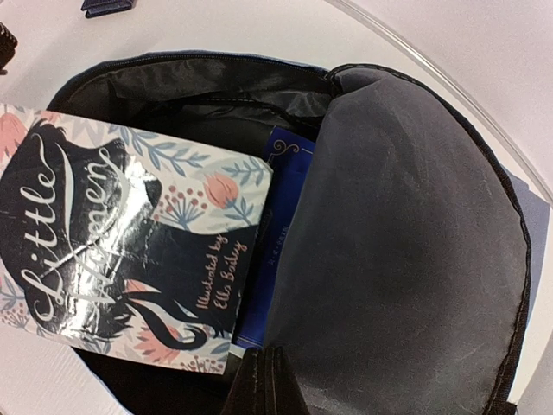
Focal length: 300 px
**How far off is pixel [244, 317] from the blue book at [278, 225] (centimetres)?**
6.0 centimetres

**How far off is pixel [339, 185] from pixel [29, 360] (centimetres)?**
36.1 centimetres

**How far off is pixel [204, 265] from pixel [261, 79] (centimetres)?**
16.1 centimetres

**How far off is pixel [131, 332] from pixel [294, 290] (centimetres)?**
9.2 centimetres

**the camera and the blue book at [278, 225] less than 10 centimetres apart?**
no

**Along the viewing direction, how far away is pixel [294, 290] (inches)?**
4.9 inches

